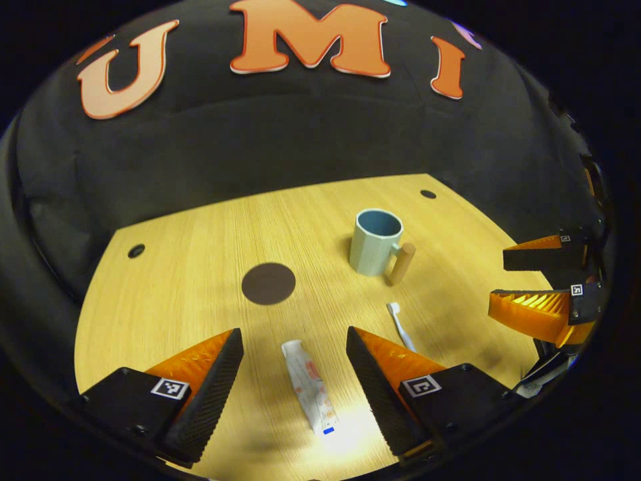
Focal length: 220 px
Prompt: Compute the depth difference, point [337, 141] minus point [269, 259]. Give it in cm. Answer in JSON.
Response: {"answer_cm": 10.8}

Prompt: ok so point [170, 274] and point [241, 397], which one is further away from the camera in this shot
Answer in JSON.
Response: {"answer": "point [170, 274]"}

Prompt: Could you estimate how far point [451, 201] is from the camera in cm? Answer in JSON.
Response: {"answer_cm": 46.4}

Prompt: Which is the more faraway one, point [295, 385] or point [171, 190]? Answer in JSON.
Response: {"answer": "point [171, 190]"}

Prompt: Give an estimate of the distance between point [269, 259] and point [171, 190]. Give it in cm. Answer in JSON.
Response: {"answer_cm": 28.1}

